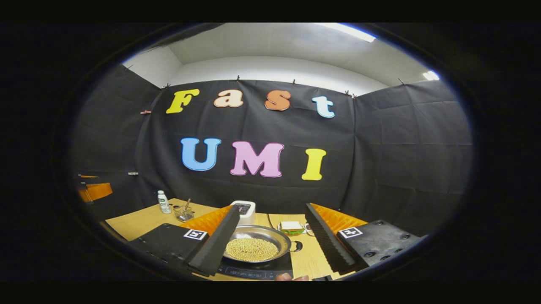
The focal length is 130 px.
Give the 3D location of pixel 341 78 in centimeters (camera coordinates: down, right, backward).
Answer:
(-101.6, 76.0, -87.2)

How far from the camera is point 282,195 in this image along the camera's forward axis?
2.949 feet

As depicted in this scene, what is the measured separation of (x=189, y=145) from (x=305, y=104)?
98.0cm

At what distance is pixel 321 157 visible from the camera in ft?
2.939

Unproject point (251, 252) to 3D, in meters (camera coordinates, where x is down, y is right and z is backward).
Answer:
(0.379, -0.072, -0.345)

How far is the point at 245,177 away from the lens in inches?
34.70

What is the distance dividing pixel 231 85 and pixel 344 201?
1.491m

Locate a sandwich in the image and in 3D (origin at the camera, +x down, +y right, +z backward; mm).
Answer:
(291, 228), at (381, 107, -561)

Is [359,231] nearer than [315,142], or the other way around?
[359,231]

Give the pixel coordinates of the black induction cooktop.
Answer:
[253, 270]

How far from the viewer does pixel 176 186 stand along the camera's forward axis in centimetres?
83.3

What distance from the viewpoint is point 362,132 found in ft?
2.641

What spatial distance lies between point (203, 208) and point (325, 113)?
1276mm

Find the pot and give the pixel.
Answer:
[256, 246]

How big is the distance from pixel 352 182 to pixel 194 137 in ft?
4.387

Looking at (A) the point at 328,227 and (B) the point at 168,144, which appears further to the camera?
(B) the point at 168,144

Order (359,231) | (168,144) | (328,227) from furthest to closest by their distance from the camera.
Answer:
1. (168,144)
2. (328,227)
3. (359,231)

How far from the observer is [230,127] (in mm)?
869

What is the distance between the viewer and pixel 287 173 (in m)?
0.892

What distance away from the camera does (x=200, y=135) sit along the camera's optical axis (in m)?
0.861
